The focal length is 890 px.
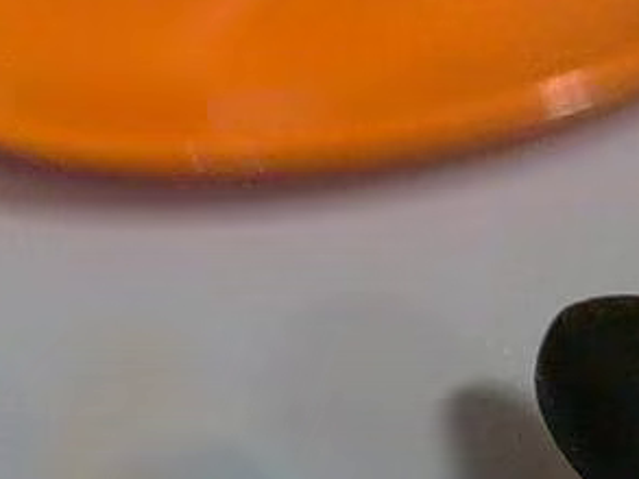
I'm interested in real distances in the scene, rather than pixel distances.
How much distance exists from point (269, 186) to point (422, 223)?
2.9 centimetres

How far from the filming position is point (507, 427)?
0.117 m

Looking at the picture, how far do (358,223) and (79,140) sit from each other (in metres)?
0.054

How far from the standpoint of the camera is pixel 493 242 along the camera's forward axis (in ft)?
0.466

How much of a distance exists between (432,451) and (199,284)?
4.8 cm

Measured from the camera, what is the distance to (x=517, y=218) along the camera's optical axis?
0.146 metres

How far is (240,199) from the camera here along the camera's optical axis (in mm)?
158

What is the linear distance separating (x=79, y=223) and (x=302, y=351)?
0.055 meters

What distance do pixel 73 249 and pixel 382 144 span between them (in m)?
0.057

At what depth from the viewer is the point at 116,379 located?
12.7 centimetres

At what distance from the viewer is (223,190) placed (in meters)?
0.160

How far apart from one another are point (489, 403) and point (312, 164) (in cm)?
5.6

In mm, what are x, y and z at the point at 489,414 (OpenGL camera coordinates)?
(22, -23, -118)

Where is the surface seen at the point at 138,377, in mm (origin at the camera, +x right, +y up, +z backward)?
(-27, -20, -127)

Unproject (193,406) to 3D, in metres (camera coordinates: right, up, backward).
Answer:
(-0.018, -0.024, -0.123)

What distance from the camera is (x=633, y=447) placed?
0.291ft

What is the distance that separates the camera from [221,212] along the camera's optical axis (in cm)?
15.6

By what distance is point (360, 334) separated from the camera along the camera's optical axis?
0.426ft
